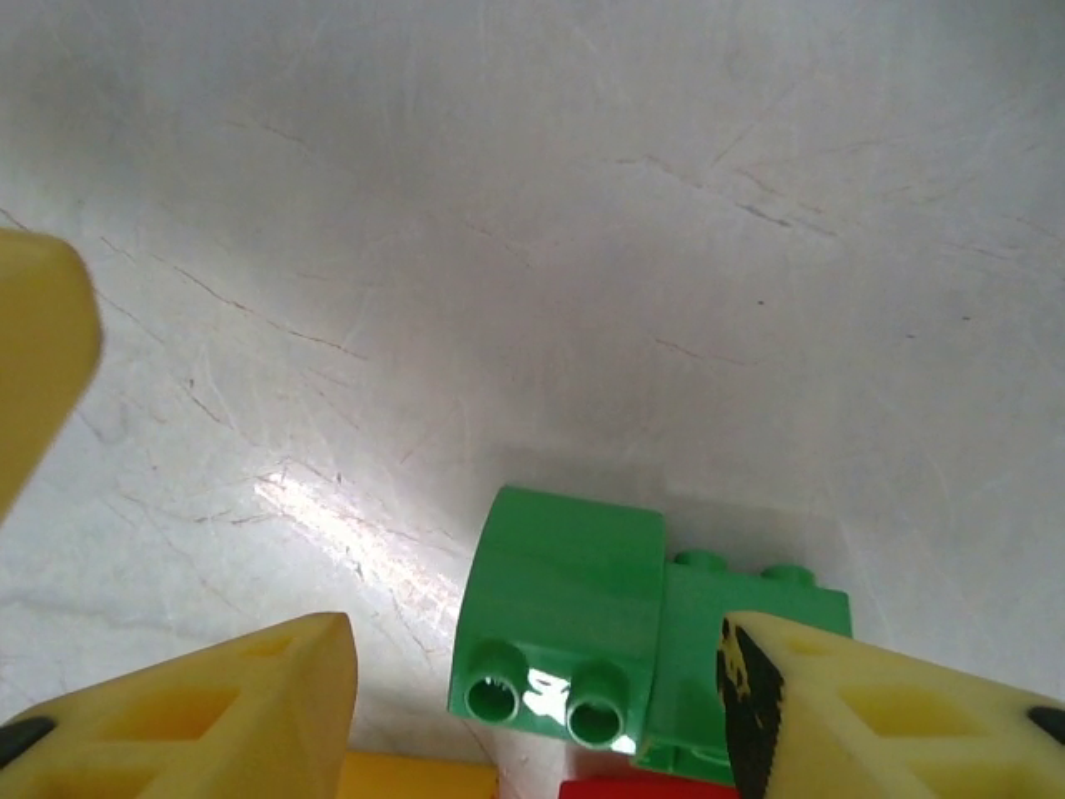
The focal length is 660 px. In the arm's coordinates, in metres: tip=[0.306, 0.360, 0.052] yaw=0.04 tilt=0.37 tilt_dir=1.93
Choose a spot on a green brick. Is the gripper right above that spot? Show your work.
Green brick: pixel (566, 608)
Where the gripper would land: (542, 618)
Offset right in the image ≈ 0.004 m
Offset up in the image ≈ 0.000 m
Image right, in the arm's axes = (cos(yaw), sin(yaw)) = (cos(0.04), sin(0.04)) = (0.999, 0.040)
Image up, in the arm's axes = (-sin(yaw), cos(yaw)) = (-0.040, 0.999)
Move = offset right · image right + offset up · image up = 0.004 · (0.999, 0.040) + 0.000 · (-0.040, 0.999) = (0.004, 0.000) m
Target = tip + move = (0.306, 0.360) + (0.004, 0.000) = (0.310, 0.360) m
Length of the move = √(0.004² + 0.000²) = 0.004 m
Lined up (within 0.02 m)? 0.004 < 0.02, so yes
